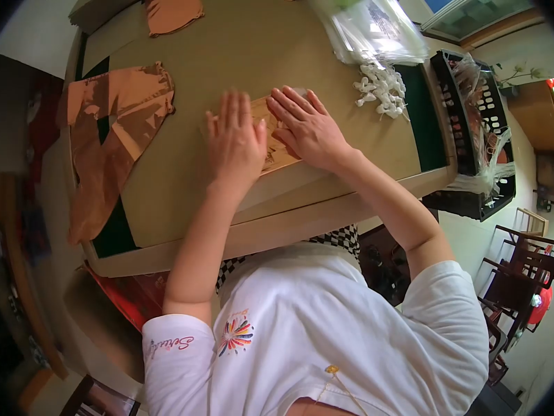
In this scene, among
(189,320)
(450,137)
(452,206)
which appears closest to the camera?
(189,320)

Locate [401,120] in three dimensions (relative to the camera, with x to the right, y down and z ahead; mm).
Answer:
(253, -178, 352)

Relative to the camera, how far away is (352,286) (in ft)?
0.91

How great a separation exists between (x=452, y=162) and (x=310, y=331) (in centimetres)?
48.5

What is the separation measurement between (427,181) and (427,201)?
24.1 cm

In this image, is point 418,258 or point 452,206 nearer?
point 418,258

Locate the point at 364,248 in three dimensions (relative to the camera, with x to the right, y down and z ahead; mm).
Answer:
(353, 162, 799)

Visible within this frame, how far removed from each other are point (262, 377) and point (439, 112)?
59.6 cm

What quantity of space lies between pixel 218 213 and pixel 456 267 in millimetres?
335

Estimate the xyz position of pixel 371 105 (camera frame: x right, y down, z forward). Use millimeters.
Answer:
(178, -193, 340)

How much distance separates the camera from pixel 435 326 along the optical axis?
160 millimetres

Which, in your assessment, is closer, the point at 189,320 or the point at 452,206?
the point at 189,320

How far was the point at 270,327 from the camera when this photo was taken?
246mm

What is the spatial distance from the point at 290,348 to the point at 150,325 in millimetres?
195

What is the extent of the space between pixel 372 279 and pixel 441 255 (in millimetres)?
623

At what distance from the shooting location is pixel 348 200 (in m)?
0.36

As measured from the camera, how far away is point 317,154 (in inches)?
12.34

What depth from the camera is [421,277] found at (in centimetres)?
21.9

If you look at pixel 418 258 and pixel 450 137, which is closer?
pixel 418 258

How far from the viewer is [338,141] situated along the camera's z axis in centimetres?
30.9

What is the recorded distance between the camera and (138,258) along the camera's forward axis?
340mm

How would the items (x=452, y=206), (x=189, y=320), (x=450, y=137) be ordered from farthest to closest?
1. (x=452, y=206)
2. (x=450, y=137)
3. (x=189, y=320)

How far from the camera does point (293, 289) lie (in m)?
0.31
